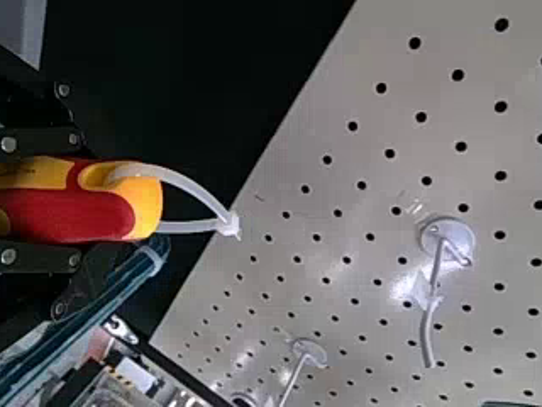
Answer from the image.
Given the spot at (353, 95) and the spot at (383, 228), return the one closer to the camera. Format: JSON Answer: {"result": "spot at (353, 95)"}
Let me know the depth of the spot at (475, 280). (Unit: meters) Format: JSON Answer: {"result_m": 0.247}
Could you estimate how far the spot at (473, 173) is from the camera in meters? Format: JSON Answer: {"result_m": 0.215}
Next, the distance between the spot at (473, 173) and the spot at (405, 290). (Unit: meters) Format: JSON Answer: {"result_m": 0.104}
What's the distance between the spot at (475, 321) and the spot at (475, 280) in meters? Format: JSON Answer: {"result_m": 0.037}
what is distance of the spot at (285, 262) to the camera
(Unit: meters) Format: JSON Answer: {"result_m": 0.305}
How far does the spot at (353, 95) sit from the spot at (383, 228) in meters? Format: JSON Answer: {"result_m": 0.094}
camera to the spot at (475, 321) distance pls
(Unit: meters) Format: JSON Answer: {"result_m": 0.262}
